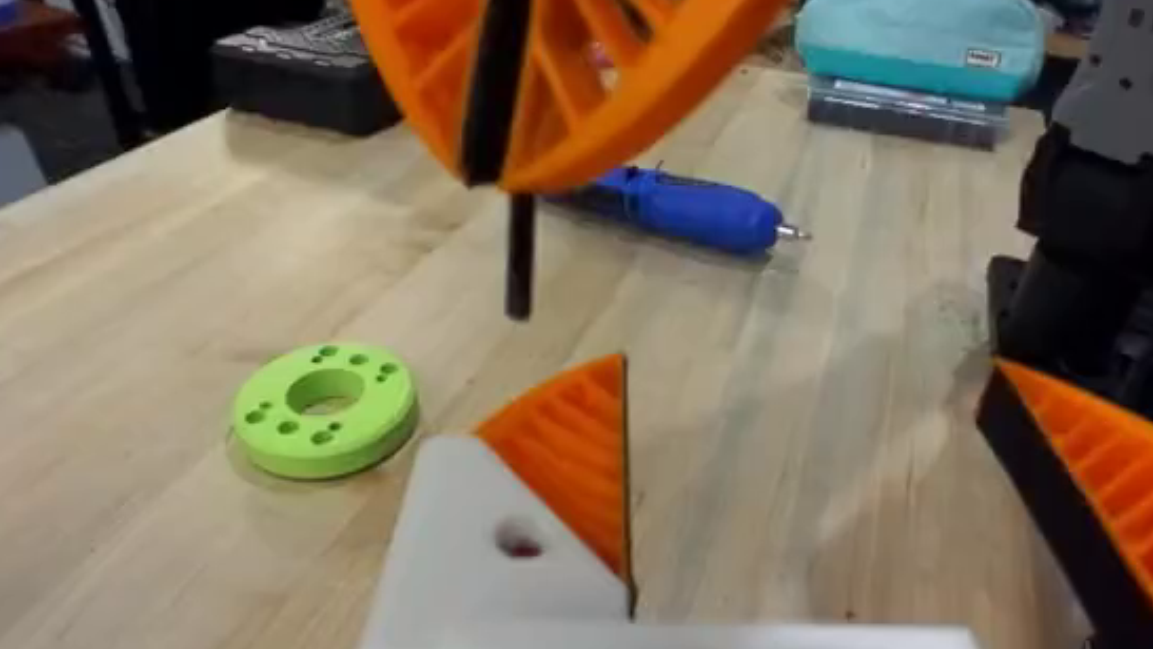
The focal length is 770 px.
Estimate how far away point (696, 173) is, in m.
0.680
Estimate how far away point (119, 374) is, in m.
0.428
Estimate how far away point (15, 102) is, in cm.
286.8
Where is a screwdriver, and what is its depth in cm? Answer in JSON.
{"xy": [711, 215], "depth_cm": 54.6}
